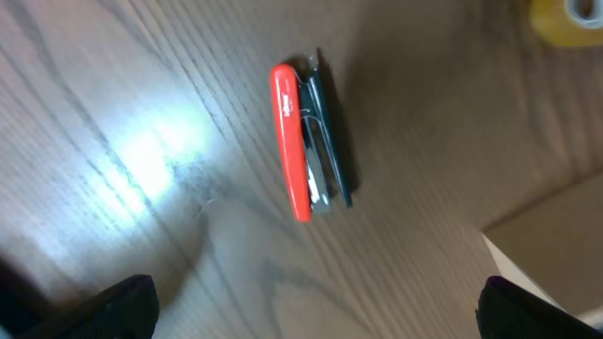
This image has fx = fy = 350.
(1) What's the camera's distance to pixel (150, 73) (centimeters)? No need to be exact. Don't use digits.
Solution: twenty-three centimetres
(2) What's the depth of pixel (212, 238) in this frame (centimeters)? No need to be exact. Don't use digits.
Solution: twenty-six centimetres
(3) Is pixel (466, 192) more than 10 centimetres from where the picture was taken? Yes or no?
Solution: yes
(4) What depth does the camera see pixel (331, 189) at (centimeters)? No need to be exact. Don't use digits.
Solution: twenty-five centimetres
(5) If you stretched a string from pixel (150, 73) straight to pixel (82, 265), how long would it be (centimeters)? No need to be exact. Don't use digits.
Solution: sixteen centimetres
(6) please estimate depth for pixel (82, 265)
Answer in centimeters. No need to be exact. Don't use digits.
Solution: twenty-seven centimetres
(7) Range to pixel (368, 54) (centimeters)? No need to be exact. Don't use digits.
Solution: twenty-three centimetres
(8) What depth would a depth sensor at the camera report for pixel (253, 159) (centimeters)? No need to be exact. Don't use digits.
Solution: twenty-five centimetres
